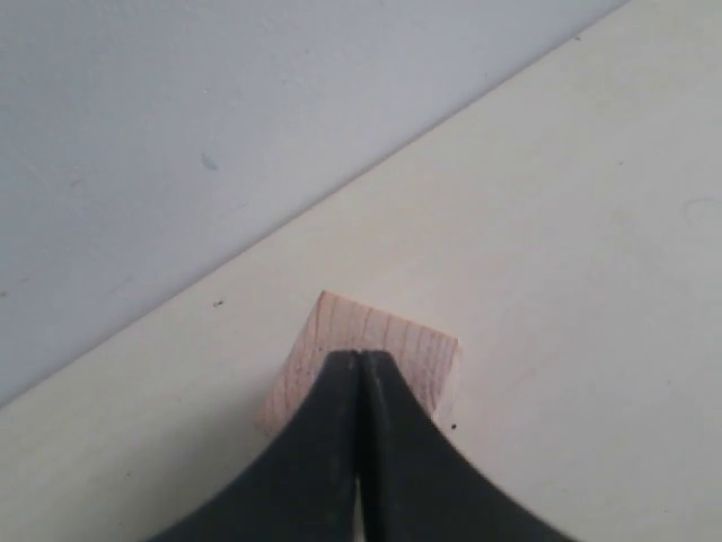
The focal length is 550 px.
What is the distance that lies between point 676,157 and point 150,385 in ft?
0.664

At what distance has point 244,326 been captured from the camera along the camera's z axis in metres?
0.194

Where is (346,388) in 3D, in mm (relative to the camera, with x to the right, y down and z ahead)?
(-2, 25, 98)

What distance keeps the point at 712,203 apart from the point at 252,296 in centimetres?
16.3

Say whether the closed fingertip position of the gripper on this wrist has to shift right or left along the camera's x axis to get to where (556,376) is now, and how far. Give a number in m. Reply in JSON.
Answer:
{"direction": "right", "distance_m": 0.058}

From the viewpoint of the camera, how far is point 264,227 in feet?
0.701

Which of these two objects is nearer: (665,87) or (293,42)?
(293,42)

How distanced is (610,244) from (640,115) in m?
0.062

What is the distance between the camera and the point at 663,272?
18.1cm

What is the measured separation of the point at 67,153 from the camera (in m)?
0.146

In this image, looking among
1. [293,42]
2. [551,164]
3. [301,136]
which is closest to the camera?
[293,42]

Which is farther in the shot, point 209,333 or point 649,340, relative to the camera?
point 209,333

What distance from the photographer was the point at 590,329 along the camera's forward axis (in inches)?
6.88

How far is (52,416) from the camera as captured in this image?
0.616ft

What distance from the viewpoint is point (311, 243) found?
209 mm

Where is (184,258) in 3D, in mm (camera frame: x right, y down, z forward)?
(-62, 4, 199)

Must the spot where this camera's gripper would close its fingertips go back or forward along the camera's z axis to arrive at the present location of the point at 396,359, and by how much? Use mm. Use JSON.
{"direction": "forward", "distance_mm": 21}

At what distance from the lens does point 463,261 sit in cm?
19.5

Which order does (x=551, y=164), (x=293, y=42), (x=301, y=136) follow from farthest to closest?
(x=551, y=164)
(x=301, y=136)
(x=293, y=42)

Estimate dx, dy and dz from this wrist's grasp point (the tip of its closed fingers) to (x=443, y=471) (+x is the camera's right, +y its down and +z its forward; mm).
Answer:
(10, -2, -46)

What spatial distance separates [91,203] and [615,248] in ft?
0.544

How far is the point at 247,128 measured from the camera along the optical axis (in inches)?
6.88

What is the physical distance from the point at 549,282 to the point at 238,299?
10.8 centimetres

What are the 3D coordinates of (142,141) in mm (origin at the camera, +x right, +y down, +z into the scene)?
(-60, -29, 156)

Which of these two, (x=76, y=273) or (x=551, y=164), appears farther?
(x=551, y=164)

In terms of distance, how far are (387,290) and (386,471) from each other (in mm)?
120

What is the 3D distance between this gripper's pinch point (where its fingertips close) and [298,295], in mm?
83
